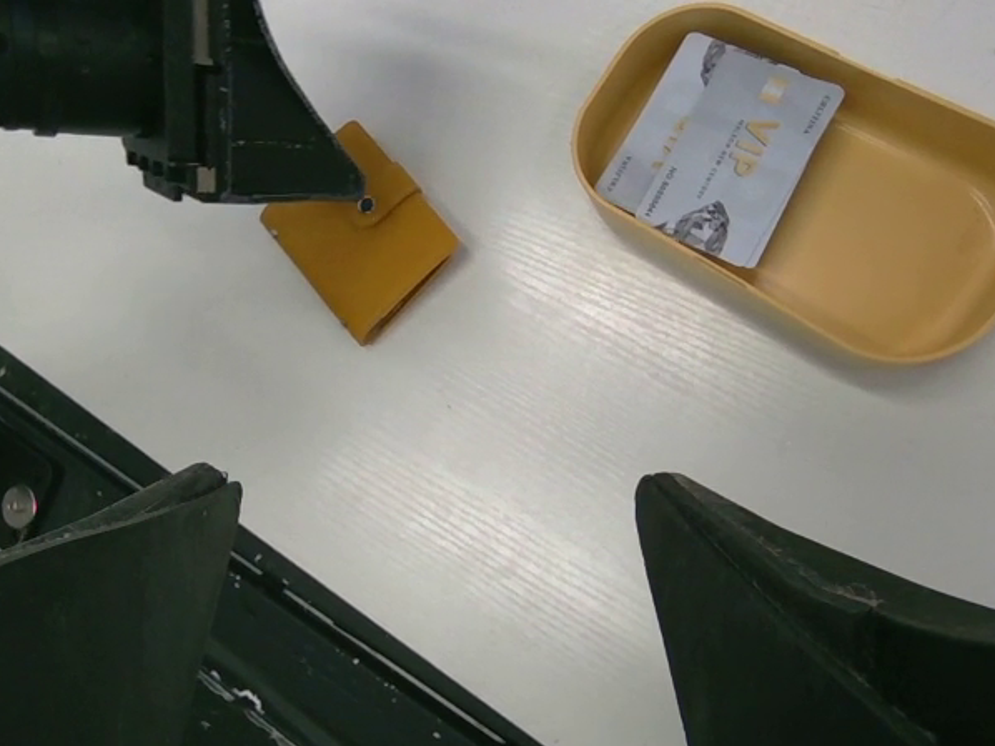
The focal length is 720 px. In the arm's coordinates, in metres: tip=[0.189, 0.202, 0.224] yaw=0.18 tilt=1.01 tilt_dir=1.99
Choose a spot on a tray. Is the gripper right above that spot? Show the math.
Tray: pixel (910, 218)
Where the gripper would land: (596, 471)
Gap right in the image ~ 0.140 m
Gap up in the image ~ 0.112 m
Image right, in the arm's axes = (cos(yaw), sin(yaw)) = (cos(0.18), sin(0.18)) = (0.984, 0.179)
Image up, in the arm's axes = (-sin(yaw), cos(yaw)) = (-0.179, 0.984)
Move = gap right * image right + gap up * image up = 0.140 * (0.984, 0.179) + 0.112 * (-0.179, 0.984) = (0.118, 0.135) m
Goal = tip + move = (0.189, 0.202) + (0.118, 0.135) = (0.307, 0.337) m
Distance to move = sqrt(0.118**2 + 0.135**2) = 0.179 m
Lined up (within 0.02 m)? 0.179 >= 0.02, so no
